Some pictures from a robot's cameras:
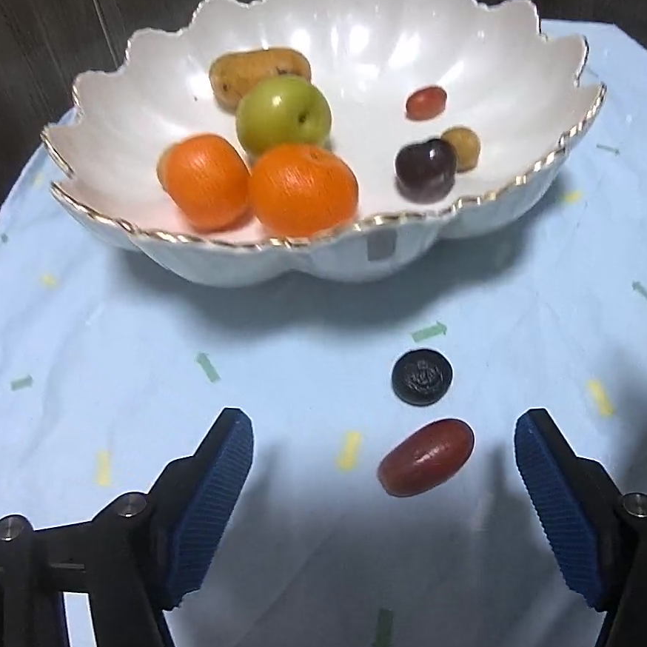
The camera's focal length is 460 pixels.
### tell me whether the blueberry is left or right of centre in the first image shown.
right

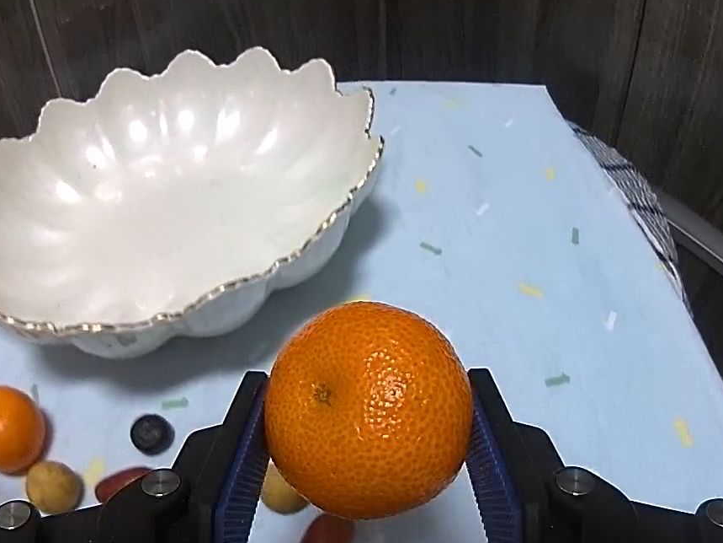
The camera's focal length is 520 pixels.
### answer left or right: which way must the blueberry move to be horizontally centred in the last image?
right

